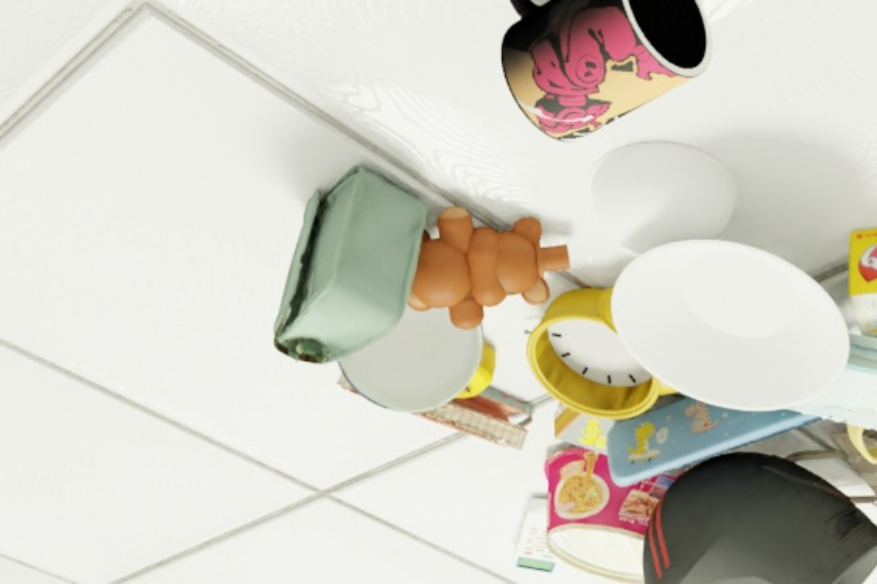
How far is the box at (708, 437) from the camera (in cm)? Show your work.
Edge pixels: (616, 483), (811, 415)
True size ≈ 17.3 cm
Size in pixels = √((811 - 616)² + (483 - 415)²) = 207 px
Focal length ≈ 1430 px
Distance = focal length × true size / size in pixels = 1430 × 17.3 / 207 = 119.5 cm
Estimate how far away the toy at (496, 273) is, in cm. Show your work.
Edge pixels: (416, 265), (569, 265)
True size ≈ 11.6 cm
Size in pixels = 569 - 416 = 153 px
Distance = focal length × true size / size in pixels = 1430 × 11.6 / 153 = 108.4 cm
